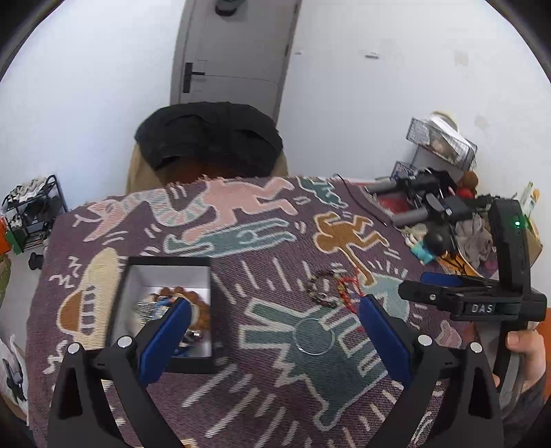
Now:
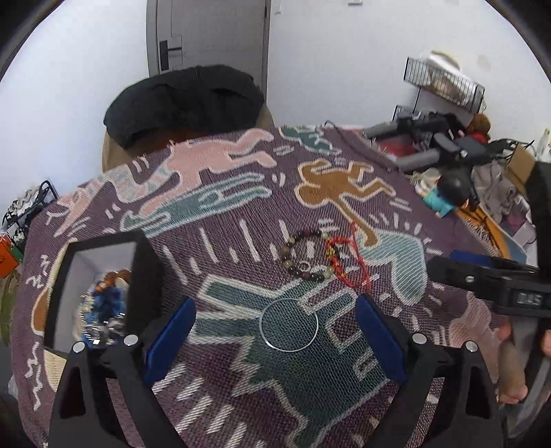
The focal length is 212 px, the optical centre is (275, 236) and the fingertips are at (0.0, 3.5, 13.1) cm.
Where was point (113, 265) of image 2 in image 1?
[165, 282]
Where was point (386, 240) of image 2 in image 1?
[380, 281]
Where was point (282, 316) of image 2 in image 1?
[309, 330]
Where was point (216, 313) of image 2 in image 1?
[260, 326]
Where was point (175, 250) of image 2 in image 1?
[222, 276]
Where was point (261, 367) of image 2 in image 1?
[296, 365]
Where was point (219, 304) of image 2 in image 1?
[263, 320]
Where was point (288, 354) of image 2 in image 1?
[314, 356]
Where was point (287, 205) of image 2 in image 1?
[308, 249]
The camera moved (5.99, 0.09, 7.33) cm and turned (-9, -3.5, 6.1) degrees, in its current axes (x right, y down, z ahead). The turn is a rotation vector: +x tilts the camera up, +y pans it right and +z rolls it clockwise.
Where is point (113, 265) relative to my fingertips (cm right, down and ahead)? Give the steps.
Same point in image 1: (165, 282)
Lens distortion: too large to triangulate
Depth ≈ 17.7 cm
Right of the camera ≈ -17.5 cm
Down from the camera ≈ 3.2 cm
Offset = (right, down, depth) - fingertips = (-17.5, 3.2, 17.7) - (0.0, 3.5, 13.1) = (-17.5, -0.3, 4.6) cm
Would closing now pinch that exact spot? no
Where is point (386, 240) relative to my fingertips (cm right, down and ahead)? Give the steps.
Same point in image 1: (380, 281)
Lens distortion: too large to triangulate
Depth ≈ 24.2 cm
Right of the camera ≈ 14.0 cm
Down from the camera ≈ 0.6 cm
Offset = (right, down, depth) - fingertips = (14.0, 0.6, 24.2) - (0.0, 3.5, 13.1) = (14.0, -2.9, 11.1) cm
Would closing now pinch that exact spot? no
